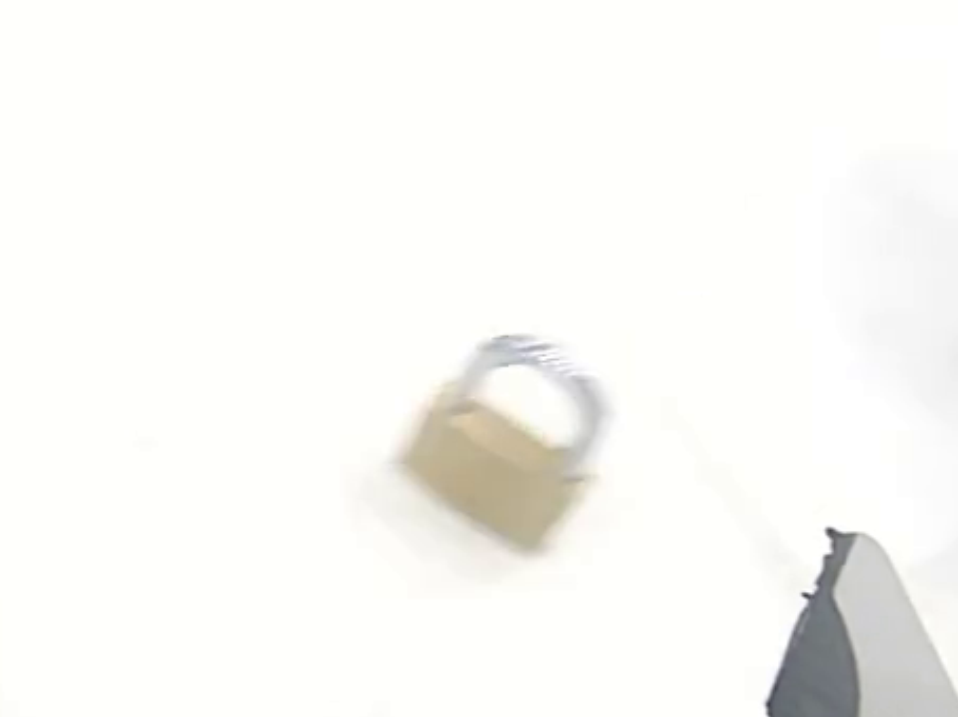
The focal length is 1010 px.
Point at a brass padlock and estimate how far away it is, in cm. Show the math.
Position in the image: (496, 464)
Opposite edges: (441, 386), (585, 482)
Apparent size = √((585 − 441)² + (482 − 386)²) = 173 px
Physical size ≈ 4.2 cm
Distance = focal length × physical size ÷ apparent size = 1010 × 4.2 ÷ 173 = 24.5 cm
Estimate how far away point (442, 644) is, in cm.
25.0
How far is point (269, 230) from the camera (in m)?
0.306
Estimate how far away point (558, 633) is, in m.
0.258
